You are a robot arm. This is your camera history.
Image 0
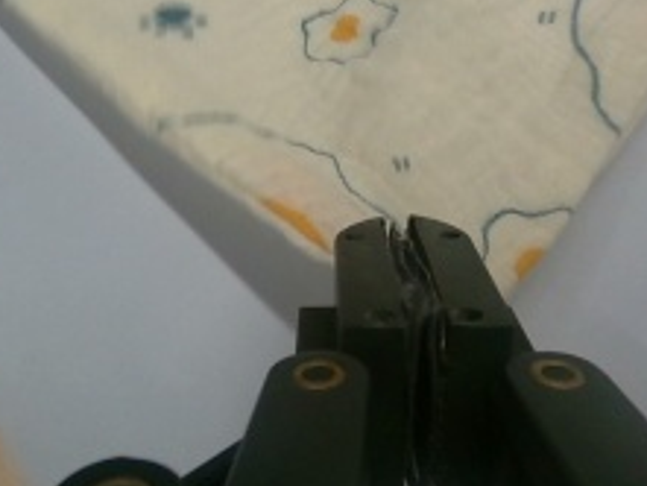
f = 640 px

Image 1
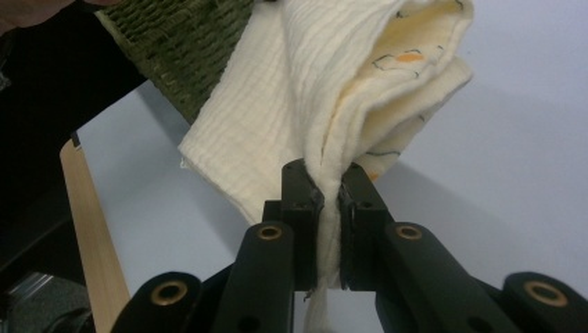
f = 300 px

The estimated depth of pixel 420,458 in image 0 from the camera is 83 millimetres.
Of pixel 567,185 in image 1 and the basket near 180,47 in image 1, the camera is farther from the basket near 180,47 in image 1.
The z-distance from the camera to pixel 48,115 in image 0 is 193 millimetres.
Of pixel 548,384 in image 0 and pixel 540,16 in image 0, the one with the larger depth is pixel 540,16 in image 0.
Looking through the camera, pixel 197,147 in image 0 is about 181 millimetres away.
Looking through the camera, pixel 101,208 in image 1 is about 338 millimetres away.
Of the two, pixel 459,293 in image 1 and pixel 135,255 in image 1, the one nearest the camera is pixel 459,293 in image 1.
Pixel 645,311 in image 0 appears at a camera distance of 147 millimetres.
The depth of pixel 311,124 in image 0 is 184 millimetres.
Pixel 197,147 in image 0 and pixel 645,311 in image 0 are 124 millimetres apart.
